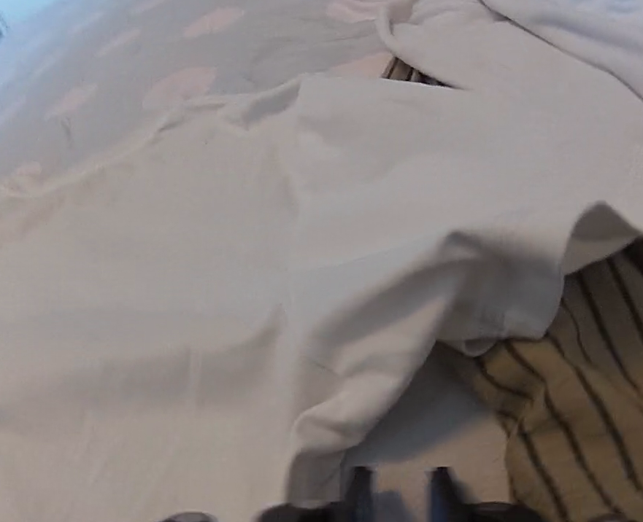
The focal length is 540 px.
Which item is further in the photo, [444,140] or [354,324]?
[444,140]

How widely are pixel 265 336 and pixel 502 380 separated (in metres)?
0.105

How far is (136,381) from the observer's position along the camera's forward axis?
0.761 ft

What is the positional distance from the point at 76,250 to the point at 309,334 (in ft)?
0.741

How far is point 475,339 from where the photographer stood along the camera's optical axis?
0.511 ft

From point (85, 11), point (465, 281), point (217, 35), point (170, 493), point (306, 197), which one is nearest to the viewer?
point (465, 281)

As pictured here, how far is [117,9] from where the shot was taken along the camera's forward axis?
82.1cm

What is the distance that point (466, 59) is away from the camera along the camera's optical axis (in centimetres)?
24.6

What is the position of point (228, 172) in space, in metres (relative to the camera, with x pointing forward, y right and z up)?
(0.319, -0.055, 0.053)

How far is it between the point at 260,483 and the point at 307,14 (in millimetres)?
414

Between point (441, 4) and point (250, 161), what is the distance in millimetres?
147

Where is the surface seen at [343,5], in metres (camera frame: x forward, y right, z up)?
(0.453, 0.012, 0.230)

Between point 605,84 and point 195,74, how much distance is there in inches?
13.89

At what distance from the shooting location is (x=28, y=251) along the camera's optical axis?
0.351 meters

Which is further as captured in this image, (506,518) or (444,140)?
(444,140)

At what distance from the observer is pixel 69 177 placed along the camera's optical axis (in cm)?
40.3

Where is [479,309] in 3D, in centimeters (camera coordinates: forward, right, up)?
(14.2, 4.2, -1.3)

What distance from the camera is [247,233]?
0.897 feet

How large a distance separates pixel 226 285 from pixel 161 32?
0.470 m

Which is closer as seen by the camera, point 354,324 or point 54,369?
point 354,324

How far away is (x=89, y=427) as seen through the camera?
0.735 ft

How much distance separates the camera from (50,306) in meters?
0.296

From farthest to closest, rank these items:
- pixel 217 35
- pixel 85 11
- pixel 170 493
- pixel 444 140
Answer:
pixel 85 11, pixel 217 35, pixel 444 140, pixel 170 493
